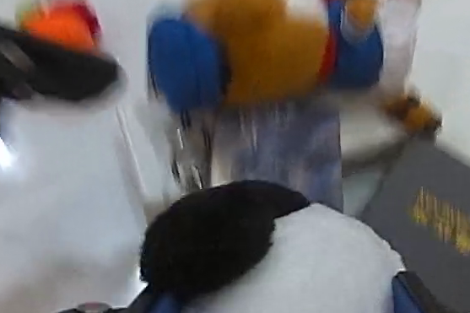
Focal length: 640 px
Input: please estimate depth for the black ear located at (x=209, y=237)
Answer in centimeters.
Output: The black ear located at (x=209, y=237) sits about 11.9 centimeters away.
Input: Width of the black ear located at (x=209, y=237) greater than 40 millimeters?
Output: no
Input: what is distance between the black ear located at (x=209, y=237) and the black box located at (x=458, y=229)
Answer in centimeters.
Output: That's roughly 18.5 centimeters.
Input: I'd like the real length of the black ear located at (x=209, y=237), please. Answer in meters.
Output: It's about 0.033 meters long.
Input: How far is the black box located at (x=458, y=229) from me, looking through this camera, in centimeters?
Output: 27.8 centimeters from the camera.
